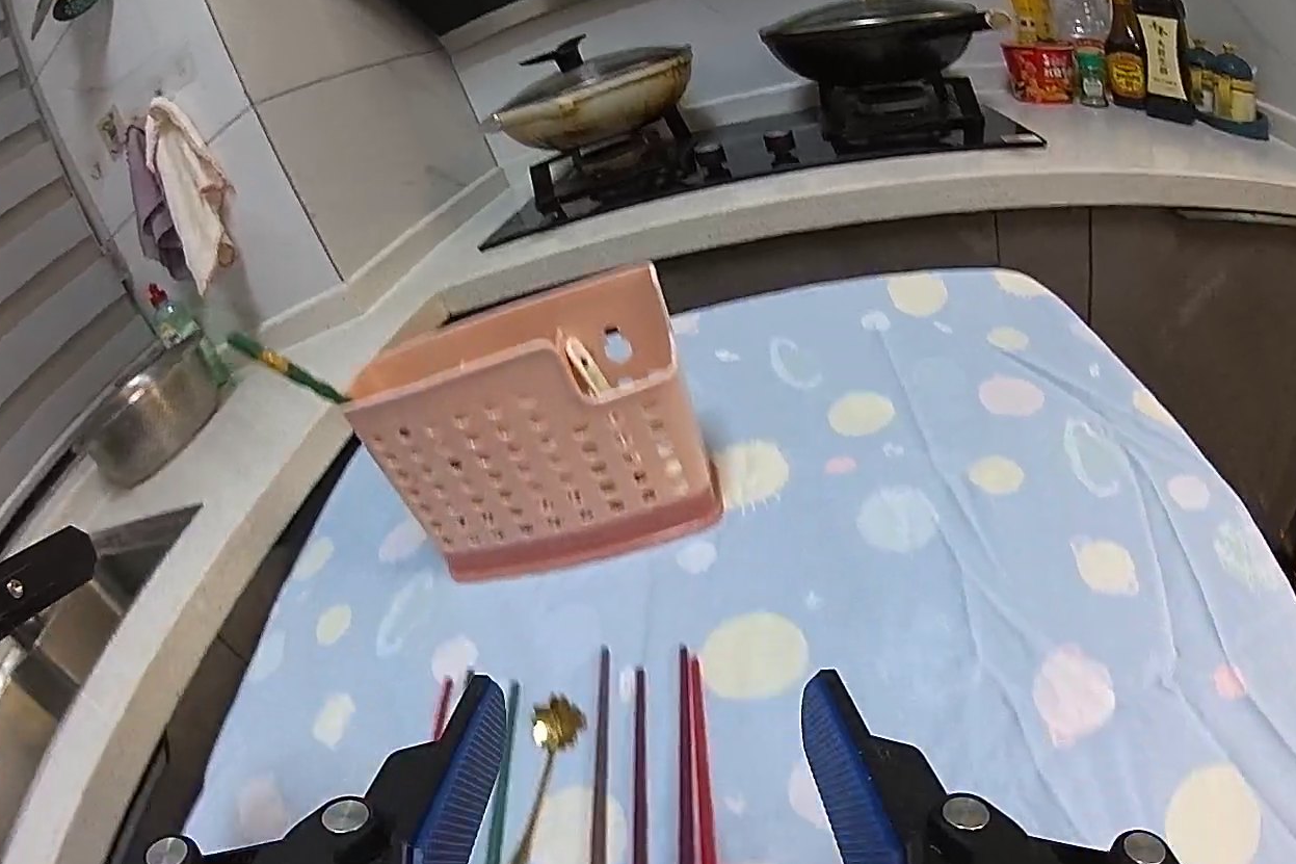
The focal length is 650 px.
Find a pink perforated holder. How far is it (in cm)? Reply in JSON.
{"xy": [525, 471], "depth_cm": 35.0}
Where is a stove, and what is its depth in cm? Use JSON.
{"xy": [658, 161], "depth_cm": 84.0}
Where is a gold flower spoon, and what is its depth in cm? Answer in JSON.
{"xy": [559, 724], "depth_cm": 30.2}
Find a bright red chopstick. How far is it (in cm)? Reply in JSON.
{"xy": [698, 701], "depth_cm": 29.8}
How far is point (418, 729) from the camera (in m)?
0.334
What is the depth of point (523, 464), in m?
0.342
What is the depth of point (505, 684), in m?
0.340
